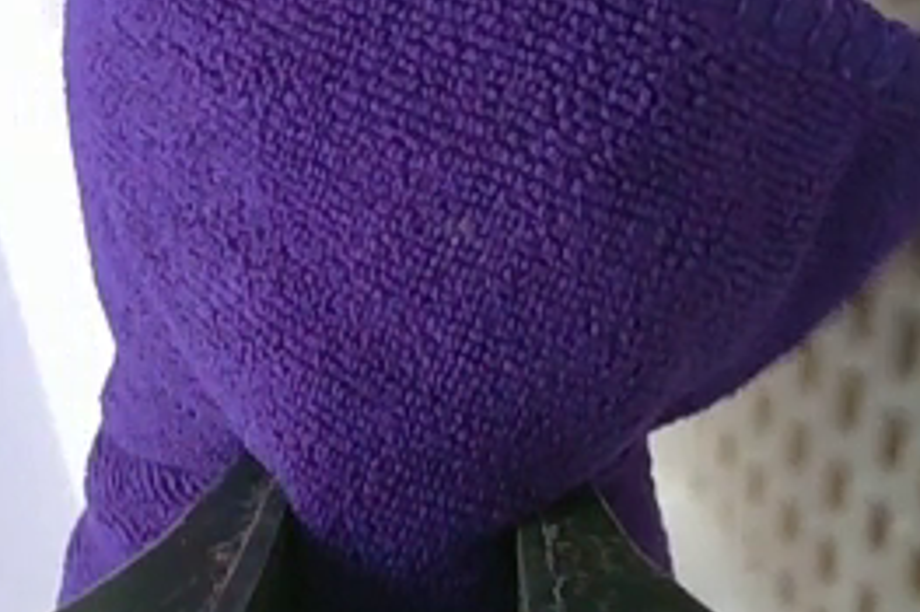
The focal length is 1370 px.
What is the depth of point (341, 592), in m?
0.120
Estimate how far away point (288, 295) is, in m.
0.110
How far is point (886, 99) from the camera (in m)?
0.110
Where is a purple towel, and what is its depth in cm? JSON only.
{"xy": [498, 110], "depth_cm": 10.2}
